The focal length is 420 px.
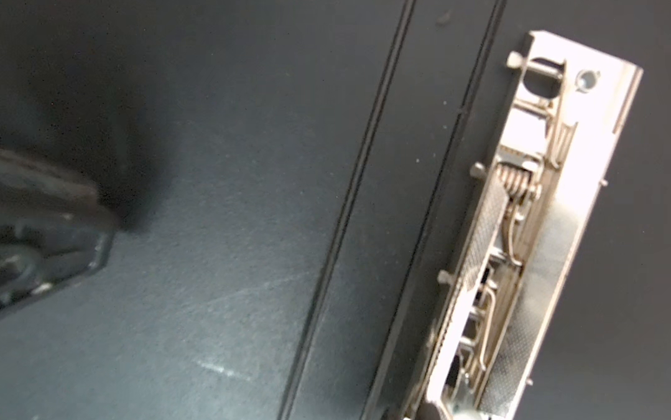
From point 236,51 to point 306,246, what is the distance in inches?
1.79

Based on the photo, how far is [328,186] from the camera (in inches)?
4.02

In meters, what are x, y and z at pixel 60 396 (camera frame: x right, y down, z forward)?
(-0.067, 0.043, 0.120)

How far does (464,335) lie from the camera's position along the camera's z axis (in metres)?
0.100

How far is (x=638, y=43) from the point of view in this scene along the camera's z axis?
0.281 ft

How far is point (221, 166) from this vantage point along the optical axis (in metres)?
0.105

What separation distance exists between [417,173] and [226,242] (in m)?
0.049

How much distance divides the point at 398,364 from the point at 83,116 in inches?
3.68

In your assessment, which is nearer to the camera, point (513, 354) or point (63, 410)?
point (513, 354)

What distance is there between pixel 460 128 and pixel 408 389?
62 millimetres

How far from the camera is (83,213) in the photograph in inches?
3.66

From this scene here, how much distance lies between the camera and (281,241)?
10.6 cm

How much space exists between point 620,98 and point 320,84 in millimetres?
70

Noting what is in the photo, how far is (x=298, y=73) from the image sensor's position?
99 mm

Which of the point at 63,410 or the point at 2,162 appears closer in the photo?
the point at 2,162

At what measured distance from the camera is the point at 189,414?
0.116 m

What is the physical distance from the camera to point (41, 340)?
0.119 metres

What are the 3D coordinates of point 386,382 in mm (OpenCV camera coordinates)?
(14, 41, 107)

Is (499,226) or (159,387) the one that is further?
(159,387)

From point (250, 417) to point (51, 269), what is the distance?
0.055 meters

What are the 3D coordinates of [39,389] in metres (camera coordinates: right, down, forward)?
(-0.072, 0.042, 0.121)
